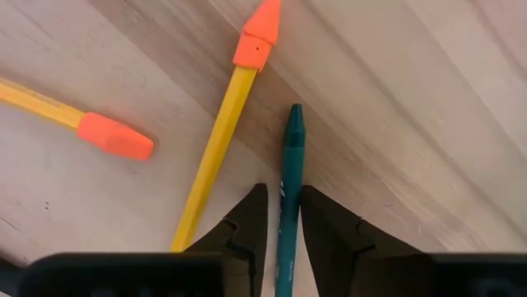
1. In a straight line, how far is the slim teal wax crayon at pixel (286, 198) from the fingertips? (in mm) Reply in plain English.
About 12mm.
